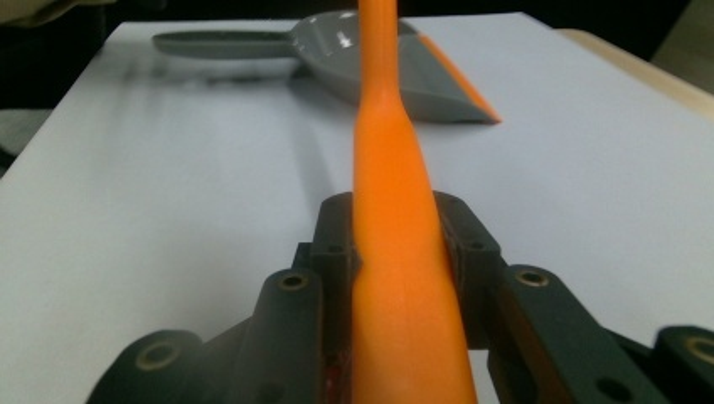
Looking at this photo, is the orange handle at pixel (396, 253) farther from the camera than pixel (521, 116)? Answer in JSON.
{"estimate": false}
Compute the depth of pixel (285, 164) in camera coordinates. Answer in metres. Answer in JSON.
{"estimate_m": 0.229}
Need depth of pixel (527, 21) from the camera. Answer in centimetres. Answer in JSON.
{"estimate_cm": 45.4}
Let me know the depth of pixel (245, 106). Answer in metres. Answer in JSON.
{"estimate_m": 0.280}
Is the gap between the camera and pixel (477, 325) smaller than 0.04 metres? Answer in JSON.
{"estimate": false}
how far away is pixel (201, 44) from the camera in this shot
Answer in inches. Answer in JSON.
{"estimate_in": 10.7}
